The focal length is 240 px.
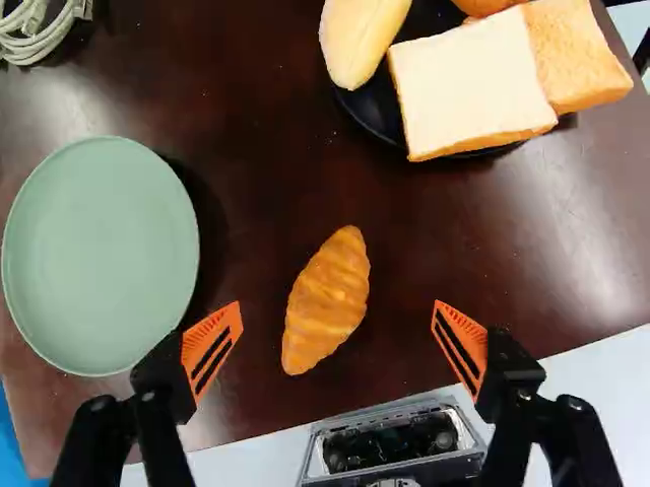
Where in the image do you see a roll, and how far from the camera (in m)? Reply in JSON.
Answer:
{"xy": [358, 40], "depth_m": 0.199}

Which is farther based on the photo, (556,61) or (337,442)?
(337,442)

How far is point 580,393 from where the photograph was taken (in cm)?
86.5

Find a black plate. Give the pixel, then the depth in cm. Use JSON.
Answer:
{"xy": [374, 114], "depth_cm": 23.7}

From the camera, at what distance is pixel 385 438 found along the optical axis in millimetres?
866

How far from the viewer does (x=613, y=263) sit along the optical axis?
216 millimetres

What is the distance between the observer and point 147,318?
0.825 feet

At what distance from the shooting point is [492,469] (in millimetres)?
79

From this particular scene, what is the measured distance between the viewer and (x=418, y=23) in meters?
0.238

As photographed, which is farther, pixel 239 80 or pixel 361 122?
pixel 239 80

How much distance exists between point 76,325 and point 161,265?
0.127 metres

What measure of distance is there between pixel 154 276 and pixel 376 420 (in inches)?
37.63

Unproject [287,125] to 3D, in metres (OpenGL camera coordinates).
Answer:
(-0.050, 0.136, -0.254)

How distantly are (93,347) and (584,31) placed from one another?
56.2cm

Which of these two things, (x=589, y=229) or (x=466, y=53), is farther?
(x=589, y=229)

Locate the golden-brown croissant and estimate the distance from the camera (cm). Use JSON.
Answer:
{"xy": [327, 301], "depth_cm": 19.6}

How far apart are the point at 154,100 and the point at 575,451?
1.397 ft

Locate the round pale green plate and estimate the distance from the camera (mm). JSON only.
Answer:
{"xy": [102, 255], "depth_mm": 264}

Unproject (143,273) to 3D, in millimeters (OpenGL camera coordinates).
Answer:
(-204, -20, -256)

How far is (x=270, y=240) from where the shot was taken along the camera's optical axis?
0.251 m

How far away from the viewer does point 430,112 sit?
0.204 m
